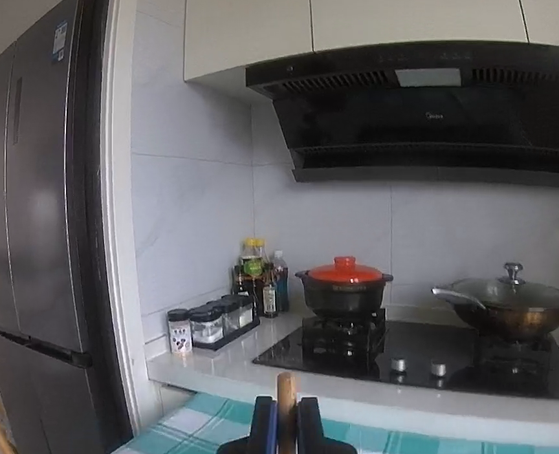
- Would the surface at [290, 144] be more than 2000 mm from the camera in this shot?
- No.
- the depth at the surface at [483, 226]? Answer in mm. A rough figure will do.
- 1081 mm.
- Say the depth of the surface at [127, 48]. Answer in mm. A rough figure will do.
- 847 mm.
